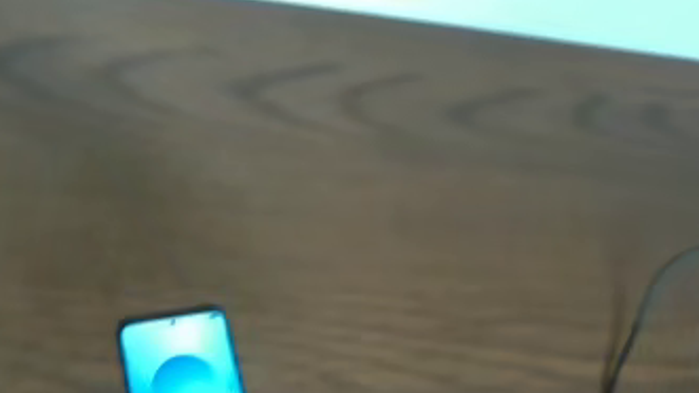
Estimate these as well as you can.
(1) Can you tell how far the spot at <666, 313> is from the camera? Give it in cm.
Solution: Approx. 62.8 cm.
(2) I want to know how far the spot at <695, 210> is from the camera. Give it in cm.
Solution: Approx. 70.6 cm.
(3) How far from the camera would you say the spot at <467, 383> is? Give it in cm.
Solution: Approx. 52.0 cm.
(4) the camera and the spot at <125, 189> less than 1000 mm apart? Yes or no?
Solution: Yes.
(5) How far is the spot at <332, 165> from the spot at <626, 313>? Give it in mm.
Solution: Approx. 276 mm.
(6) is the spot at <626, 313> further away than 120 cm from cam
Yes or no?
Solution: No.
